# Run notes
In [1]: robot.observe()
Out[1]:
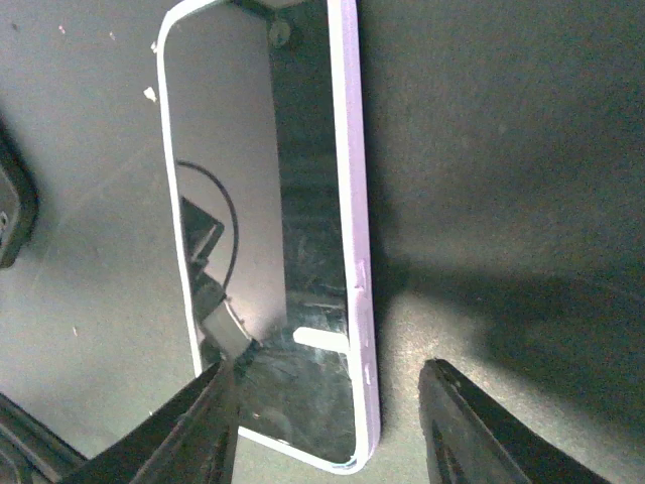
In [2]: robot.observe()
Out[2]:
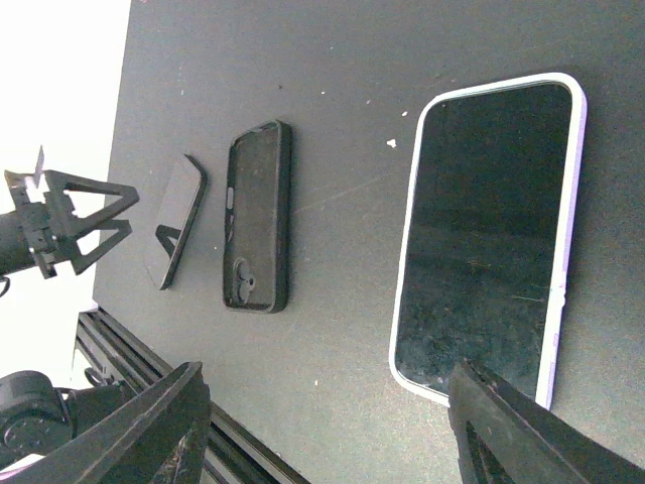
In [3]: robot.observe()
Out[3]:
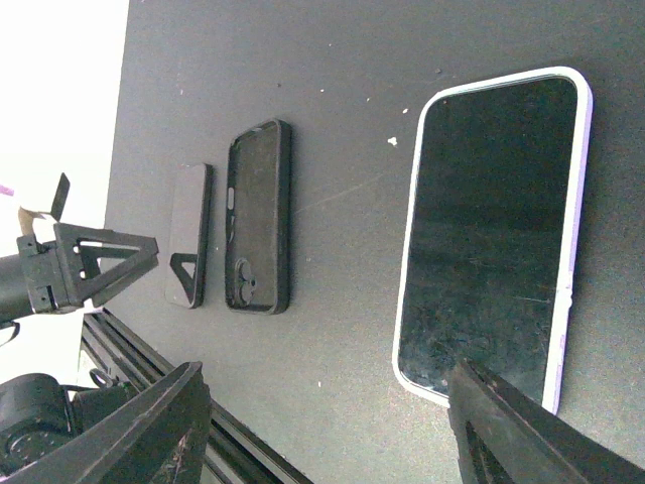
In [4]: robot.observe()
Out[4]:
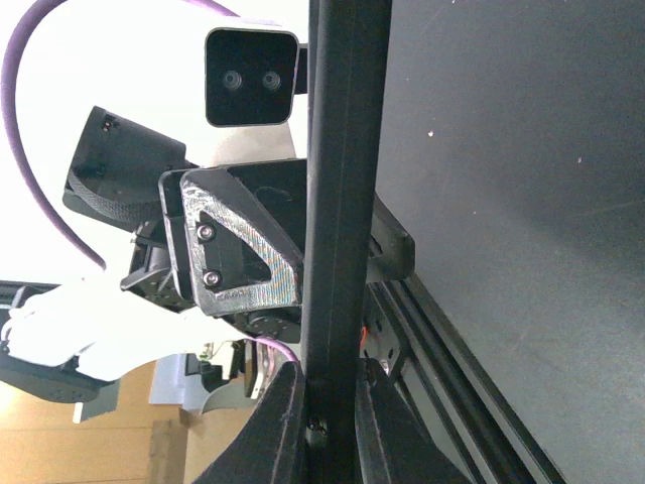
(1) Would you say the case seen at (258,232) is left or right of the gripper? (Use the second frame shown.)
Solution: Left!
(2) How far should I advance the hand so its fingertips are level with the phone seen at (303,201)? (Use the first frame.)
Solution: Roughly 34 mm.
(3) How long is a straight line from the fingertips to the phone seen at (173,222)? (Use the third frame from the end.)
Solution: Looks like 385 mm.
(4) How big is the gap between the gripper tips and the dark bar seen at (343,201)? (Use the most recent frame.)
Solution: The gap is 48 mm.
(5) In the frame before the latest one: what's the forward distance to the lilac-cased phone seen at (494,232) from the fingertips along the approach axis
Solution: Roughly 87 mm ahead of the tips.
